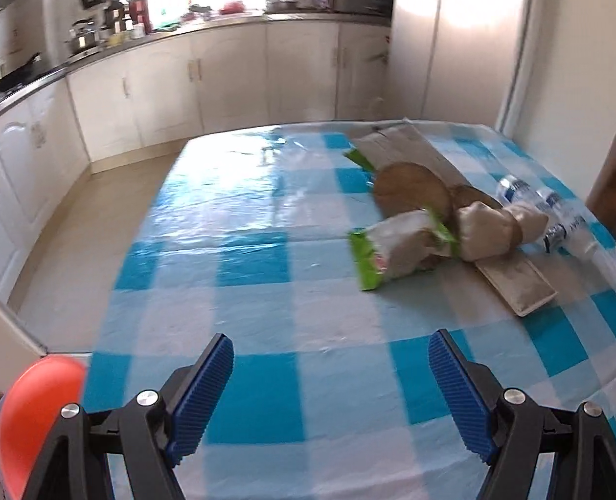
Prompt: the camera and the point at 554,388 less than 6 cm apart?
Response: No

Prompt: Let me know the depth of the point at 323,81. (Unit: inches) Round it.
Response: About 61 in

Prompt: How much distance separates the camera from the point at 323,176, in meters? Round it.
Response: About 0.33 m

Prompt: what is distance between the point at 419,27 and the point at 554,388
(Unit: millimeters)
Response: About 1239 mm

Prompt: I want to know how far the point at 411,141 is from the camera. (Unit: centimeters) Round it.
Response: About 31 cm

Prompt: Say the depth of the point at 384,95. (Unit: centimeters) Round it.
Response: About 132 cm

